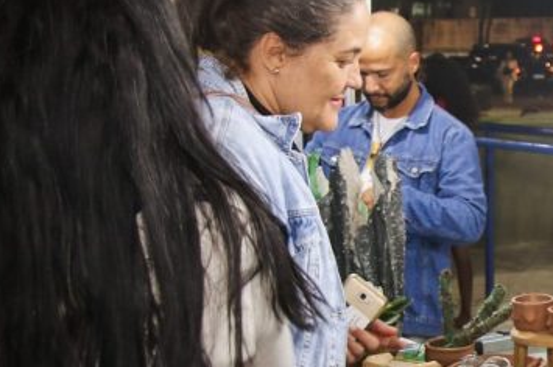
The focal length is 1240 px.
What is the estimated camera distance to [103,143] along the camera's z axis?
55.1 inches

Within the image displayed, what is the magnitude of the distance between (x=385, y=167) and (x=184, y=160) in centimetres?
223

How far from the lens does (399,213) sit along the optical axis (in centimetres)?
362

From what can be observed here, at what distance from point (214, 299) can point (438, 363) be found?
1.65 metres

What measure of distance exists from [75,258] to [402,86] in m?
2.96

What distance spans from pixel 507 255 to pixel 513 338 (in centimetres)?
738

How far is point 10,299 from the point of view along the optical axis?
138 centimetres

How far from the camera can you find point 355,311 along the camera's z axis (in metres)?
2.91

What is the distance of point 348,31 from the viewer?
2256 millimetres

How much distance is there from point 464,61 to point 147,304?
29163 mm

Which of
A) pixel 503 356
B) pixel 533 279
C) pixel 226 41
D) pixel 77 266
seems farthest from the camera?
pixel 533 279

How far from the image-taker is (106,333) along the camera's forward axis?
1.38 meters

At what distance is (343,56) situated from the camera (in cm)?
228

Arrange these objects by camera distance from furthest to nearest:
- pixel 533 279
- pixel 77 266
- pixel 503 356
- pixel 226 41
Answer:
pixel 533 279 > pixel 503 356 > pixel 226 41 > pixel 77 266

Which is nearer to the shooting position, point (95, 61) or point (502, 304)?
point (95, 61)

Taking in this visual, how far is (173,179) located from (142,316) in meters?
0.16

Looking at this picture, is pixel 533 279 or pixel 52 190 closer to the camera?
pixel 52 190

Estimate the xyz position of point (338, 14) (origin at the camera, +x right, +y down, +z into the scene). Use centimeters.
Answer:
(11, -30, 224)

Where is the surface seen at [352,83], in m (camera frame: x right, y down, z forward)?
(0.15, -0.19, 2.37)

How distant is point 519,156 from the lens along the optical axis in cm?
1297

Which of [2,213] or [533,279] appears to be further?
[533,279]

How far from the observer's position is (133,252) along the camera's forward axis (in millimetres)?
1395

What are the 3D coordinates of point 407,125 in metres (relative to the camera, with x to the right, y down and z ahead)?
(0.44, -0.20, 4.21)
